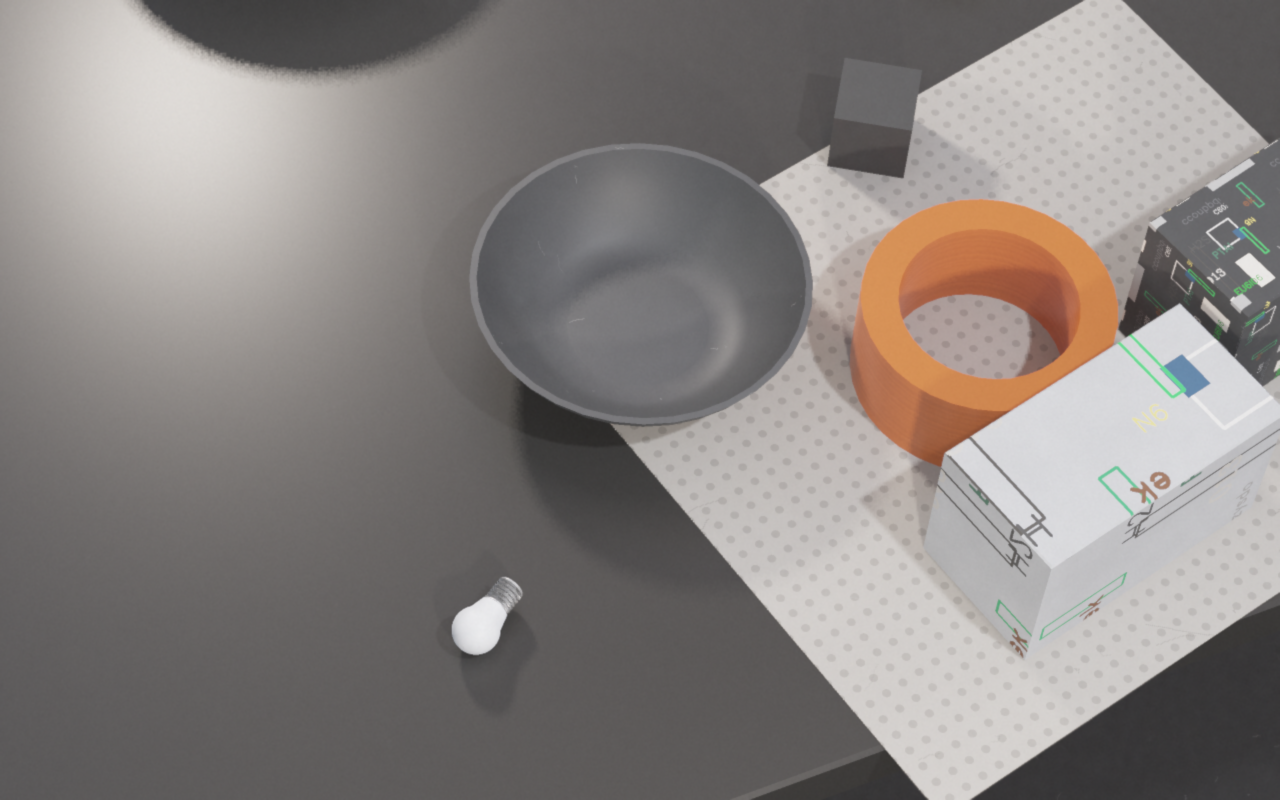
1. Estimate the true distance between the box seen at x=1101, y=479 and the cube seen at x=874, y=118. Use cm. A rough figure will do. Spell it out.
twenty-three centimetres
2. So how far away from us is the cube seen at x=874, y=118 in this picture, in cm? A rough figure will do. Spell it out.
one hundred forty-one centimetres
3. Less than 190 centimetres between the lens and the box seen at x=1101, y=479? (yes/no)
yes
4. How far away does the bowl seen at x=641, y=284 sit from the point where this was shot, in cm? A rough figure will do. Spell it out.
one hundred forty centimetres
5. What's the depth to point x=787, y=303, in cm? A rough figure will do. Spell it out.
one hundred thirty-seven centimetres
6. What is the depth value of point x=605, y=293, in cm? A rough figure will do. Spell it out.
one hundred thirty-nine centimetres
7. Quick one: depth of point x=497, y=353, in cm? A rough figure will do. Spell it out.
one hundred thirty-three centimetres
